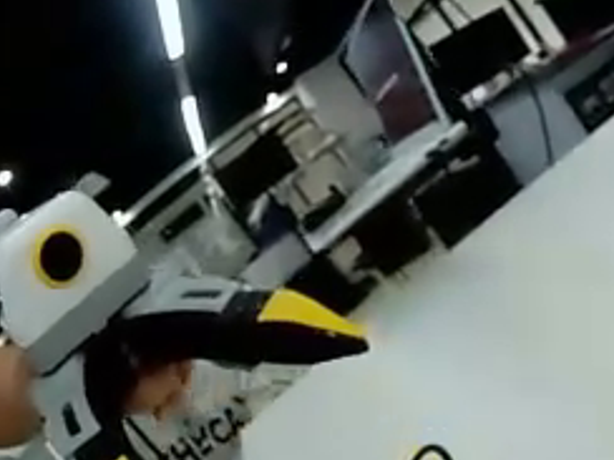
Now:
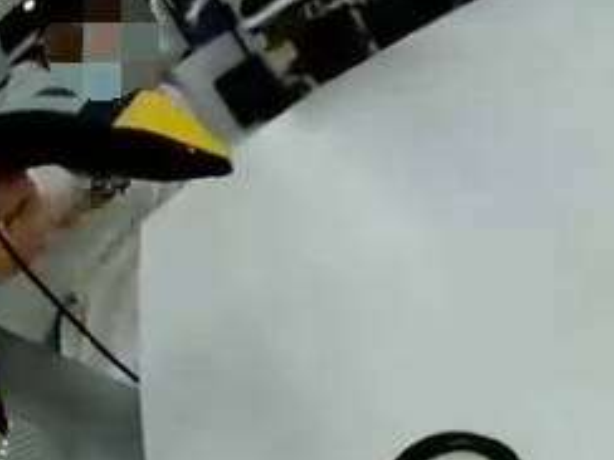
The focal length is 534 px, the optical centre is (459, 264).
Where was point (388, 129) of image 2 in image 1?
[450, 341]
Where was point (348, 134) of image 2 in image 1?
[417, 347]
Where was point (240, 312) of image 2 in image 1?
out of view
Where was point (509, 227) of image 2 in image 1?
[552, 422]
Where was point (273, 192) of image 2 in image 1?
[358, 404]
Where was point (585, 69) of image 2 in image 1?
[606, 264]
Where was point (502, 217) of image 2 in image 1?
[546, 414]
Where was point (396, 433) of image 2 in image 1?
out of view
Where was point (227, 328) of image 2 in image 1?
out of view
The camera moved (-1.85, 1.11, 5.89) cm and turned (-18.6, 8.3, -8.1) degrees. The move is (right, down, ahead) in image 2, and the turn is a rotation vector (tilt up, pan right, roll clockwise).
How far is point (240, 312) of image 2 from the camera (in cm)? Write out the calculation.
In image 1: out of view, so can't triangulate
Estimated depth ≈ 25.3 cm
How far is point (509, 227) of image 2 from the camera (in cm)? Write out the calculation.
In image 1: (552, 422)
Lens distortion: too large to triangulate
Estimated depth ≈ 21.9 cm
